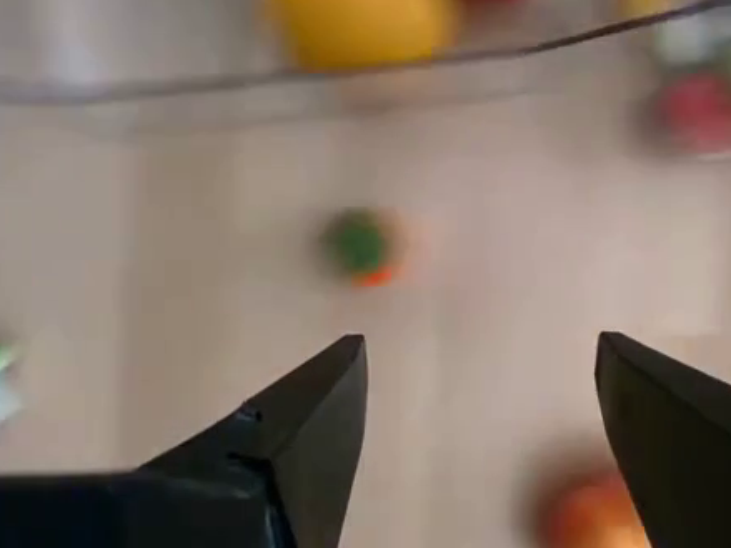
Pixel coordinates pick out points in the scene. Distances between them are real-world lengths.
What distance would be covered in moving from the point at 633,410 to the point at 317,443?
0.05 meters

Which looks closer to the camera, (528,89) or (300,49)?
(300,49)

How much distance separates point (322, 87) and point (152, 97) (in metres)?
0.07

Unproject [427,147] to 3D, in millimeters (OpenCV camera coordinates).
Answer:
(29, -59, 250)

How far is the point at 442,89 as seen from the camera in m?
0.25

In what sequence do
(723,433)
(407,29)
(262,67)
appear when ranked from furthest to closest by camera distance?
(262,67) > (407,29) > (723,433)

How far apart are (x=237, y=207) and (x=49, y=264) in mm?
84

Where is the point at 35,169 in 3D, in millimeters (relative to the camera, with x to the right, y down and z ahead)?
(-141, -45, 250)

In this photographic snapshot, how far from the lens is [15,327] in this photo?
254 millimetres

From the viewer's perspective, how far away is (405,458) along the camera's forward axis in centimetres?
25.8

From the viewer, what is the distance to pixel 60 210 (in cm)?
25.1

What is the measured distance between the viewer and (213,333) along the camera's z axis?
25.4cm

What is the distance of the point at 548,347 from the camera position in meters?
0.26

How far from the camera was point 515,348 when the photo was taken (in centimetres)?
25.5

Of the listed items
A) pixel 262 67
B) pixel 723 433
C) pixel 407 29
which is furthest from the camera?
pixel 262 67

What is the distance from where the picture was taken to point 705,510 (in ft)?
0.22

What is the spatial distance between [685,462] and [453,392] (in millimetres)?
187

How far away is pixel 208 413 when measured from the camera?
0.841 feet

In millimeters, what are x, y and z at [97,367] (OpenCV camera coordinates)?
(-117, 41, 255)

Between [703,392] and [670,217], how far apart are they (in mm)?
211

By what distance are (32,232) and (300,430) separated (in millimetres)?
231

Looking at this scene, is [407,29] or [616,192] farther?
[616,192]

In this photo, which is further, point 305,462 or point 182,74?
point 182,74
